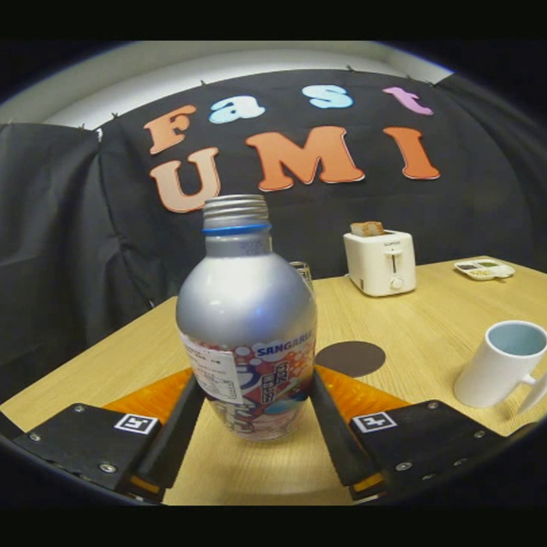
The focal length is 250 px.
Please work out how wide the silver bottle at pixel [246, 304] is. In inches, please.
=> 2.3
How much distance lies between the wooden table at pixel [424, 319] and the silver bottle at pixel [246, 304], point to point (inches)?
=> 16.5
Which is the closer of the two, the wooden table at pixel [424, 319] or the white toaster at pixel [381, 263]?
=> wooden table
